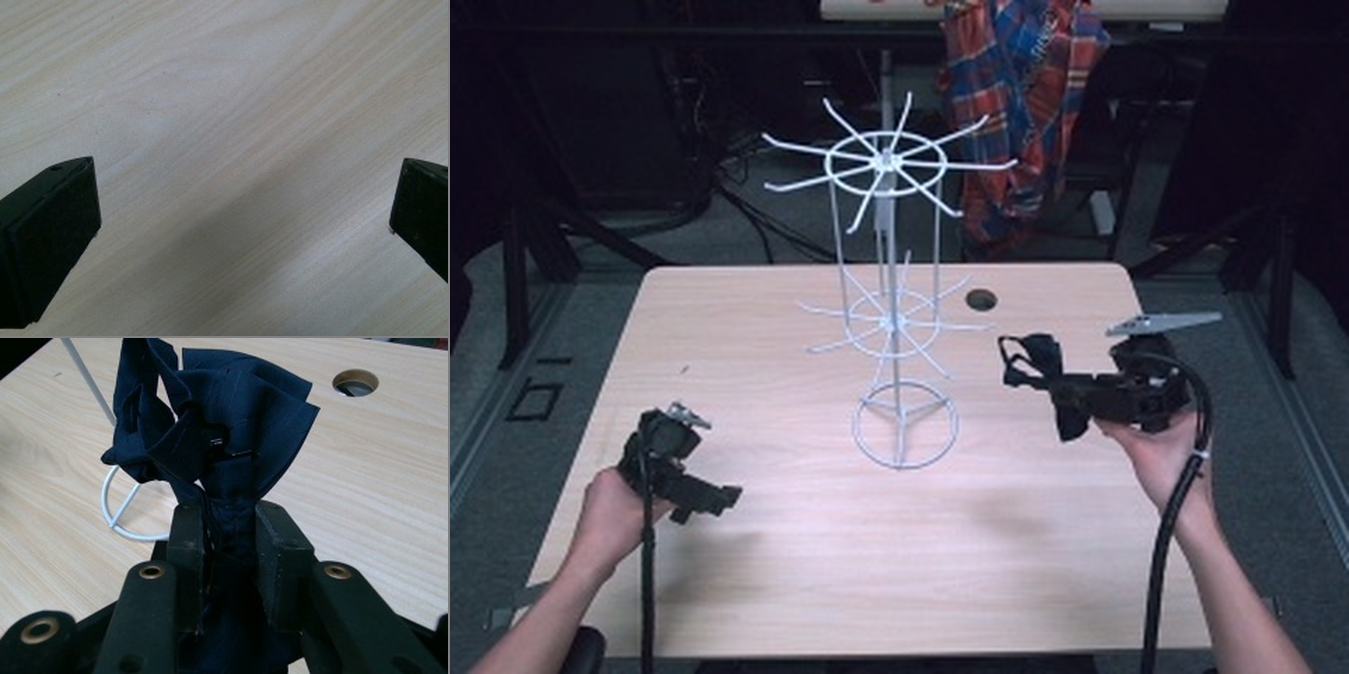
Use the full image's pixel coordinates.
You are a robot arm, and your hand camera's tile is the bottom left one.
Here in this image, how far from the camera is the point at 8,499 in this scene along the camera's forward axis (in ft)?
1.182

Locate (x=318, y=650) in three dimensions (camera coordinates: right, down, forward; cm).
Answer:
(2.0, 3.1, 6.8)

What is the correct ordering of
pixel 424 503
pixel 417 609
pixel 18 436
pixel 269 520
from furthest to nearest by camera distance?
pixel 18 436
pixel 424 503
pixel 417 609
pixel 269 520

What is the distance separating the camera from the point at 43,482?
0.365m

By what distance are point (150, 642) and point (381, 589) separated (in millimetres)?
245

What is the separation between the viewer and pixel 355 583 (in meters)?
0.068

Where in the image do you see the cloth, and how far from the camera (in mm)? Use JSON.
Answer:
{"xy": [219, 422], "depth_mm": 94}

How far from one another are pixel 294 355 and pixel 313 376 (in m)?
0.051

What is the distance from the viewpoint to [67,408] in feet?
1.427

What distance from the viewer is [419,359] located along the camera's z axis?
371mm

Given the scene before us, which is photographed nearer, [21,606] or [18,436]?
[21,606]

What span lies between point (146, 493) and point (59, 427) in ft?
0.657

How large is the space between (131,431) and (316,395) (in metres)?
0.318

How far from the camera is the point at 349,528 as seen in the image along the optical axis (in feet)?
0.915

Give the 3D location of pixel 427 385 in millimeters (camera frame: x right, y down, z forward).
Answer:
(221, -131, 348)

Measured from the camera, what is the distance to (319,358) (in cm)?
39.9

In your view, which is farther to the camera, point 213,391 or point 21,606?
point 21,606

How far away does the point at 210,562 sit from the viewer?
3.64 inches
